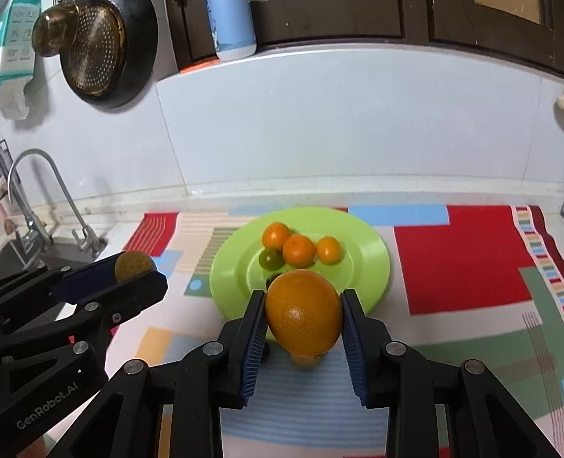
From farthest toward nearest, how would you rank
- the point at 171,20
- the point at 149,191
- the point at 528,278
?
the point at 149,191 > the point at 171,20 > the point at 528,278

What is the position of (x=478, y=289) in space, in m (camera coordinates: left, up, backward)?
(-0.234, -0.075, -0.258)

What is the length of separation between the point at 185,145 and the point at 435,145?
0.380 m

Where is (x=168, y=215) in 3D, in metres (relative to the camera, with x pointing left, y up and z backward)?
(0.209, 0.025, -0.467)

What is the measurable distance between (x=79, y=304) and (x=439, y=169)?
43.3cm

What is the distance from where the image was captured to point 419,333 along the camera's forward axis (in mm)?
238

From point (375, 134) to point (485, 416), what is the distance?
1.175 ft

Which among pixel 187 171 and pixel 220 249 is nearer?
pixel 220 249

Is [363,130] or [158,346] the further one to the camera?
[363,130]

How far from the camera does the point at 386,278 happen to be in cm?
28.0

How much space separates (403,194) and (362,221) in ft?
0.268

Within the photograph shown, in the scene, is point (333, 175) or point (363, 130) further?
point (333, 175)

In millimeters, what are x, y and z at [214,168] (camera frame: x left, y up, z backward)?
(110, 97, -421)

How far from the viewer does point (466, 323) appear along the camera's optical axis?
0.230 metres

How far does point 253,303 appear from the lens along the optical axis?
0.344 ft

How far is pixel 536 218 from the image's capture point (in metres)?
0.302

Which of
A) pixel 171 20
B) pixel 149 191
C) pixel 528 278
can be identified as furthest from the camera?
pixel 149 191

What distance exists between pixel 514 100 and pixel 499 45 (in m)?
0.106

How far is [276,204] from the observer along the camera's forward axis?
1.390ft

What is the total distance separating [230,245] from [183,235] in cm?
11.7

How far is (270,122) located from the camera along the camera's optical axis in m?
0.357

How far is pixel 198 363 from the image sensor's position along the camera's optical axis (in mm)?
69

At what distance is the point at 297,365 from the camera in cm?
23.8
